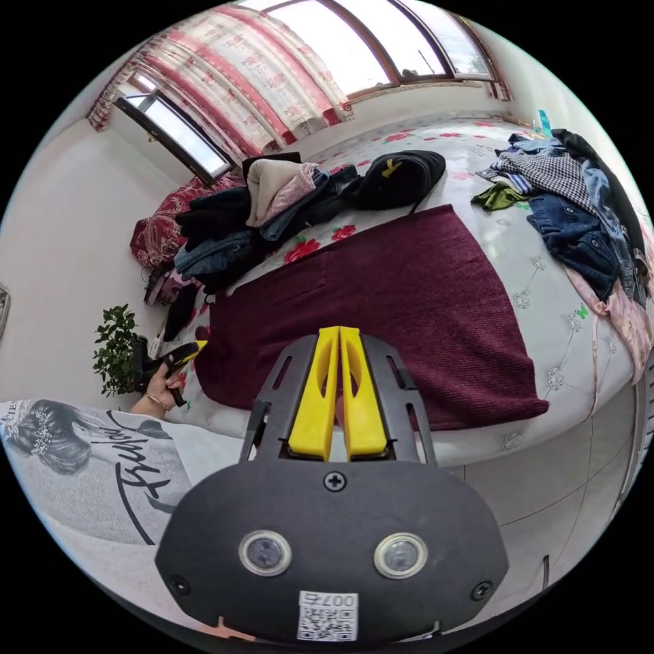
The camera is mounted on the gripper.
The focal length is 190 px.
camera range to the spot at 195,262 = 66 centimeters.
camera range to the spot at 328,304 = 41 centimeters.
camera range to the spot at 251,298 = 59 centimeters.
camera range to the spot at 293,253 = 62 centimeters.
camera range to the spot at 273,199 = 58 centimeters.
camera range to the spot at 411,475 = 4 centimeters.
